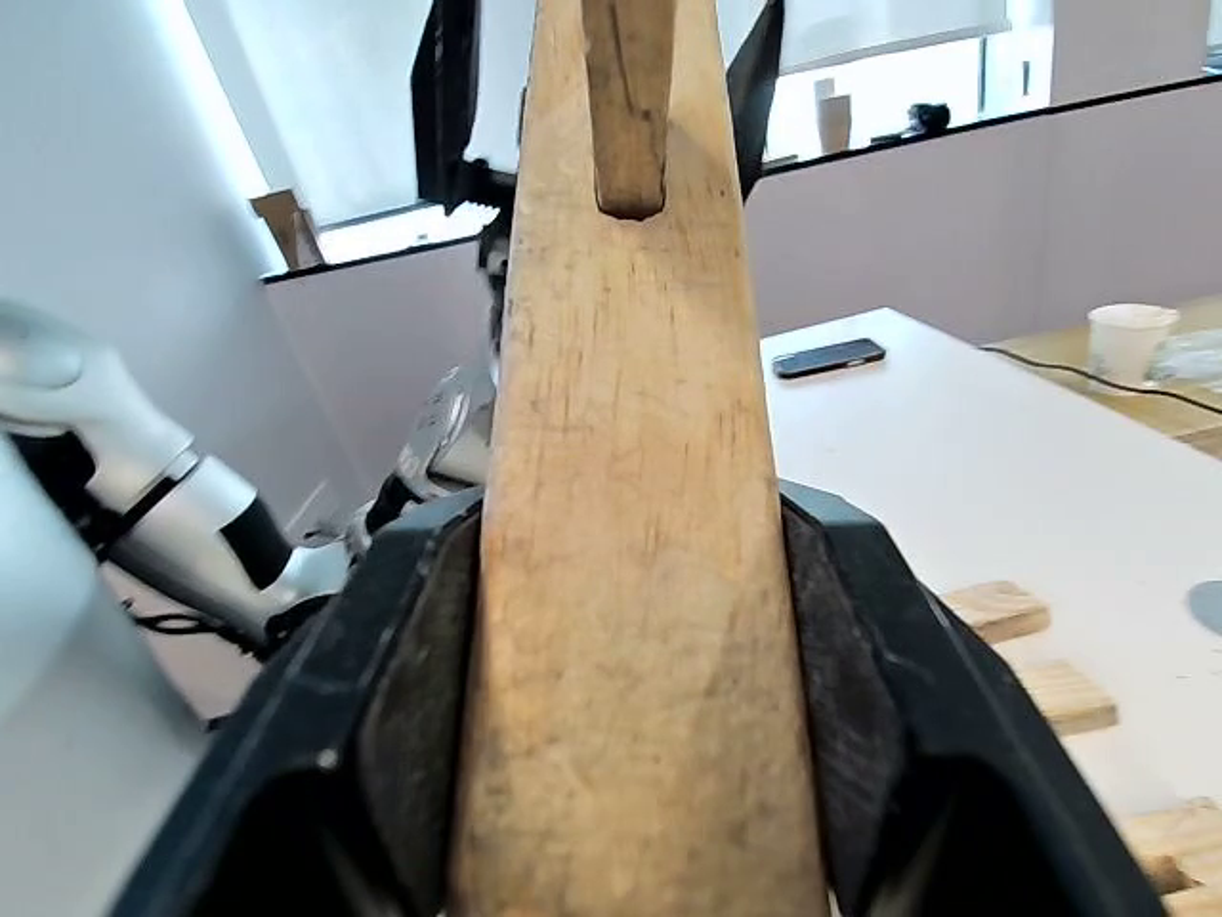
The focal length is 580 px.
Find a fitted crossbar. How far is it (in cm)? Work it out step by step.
Position in the image: (631, 98)
Opposite edges: (590, 110), (669, 110)
Apparent size = 669 − 590 = 79 px
True size ≈ 1.3 cm
Distance from the camera = focal length × true size ÷ apparent size = 580 × 1.3 ÷ 79 = 9.5 cm
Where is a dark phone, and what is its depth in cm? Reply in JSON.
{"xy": [833, 354], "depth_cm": 89.1}
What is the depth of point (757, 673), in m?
0.072
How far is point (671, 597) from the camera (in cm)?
7.6
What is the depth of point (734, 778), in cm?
6.7
